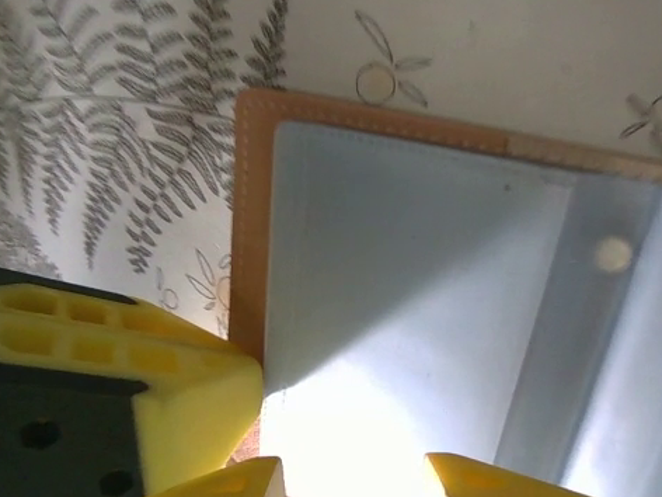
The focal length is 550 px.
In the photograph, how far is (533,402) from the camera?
0.098m

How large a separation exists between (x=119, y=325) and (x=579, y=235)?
99mm

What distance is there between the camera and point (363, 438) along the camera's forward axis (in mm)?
128

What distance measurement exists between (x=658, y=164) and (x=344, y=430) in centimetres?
8.7

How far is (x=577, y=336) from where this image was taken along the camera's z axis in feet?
0.299

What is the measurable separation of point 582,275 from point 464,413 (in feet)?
0.125

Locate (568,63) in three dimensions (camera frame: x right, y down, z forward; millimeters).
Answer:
(40, -31, 91)

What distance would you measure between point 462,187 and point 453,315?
0.98 inches

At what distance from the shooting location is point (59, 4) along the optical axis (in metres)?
0.152

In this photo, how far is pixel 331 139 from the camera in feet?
0.373

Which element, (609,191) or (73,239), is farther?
(73,239)

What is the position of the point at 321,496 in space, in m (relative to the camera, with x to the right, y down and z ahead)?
(-0.002, 0.067, 0.145)

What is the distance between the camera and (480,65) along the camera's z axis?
3.86 inches

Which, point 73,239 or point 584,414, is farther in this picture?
point 73,239

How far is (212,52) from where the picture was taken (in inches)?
5.07

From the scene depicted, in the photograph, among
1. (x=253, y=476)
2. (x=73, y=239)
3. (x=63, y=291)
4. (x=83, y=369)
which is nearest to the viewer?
(x=253, y=476)

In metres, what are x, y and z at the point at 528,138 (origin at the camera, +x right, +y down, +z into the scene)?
(0.035, -0.019, 0.096)

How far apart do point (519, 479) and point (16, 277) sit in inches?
4.55

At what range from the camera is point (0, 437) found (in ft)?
0.297

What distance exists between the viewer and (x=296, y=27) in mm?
116

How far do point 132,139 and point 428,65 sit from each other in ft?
0.282

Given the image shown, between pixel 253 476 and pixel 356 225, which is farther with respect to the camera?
pixel 356 225

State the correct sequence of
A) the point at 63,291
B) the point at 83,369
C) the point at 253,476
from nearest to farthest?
1. the point at 253,476
2. the point at 83,369
3. the point at 63,291
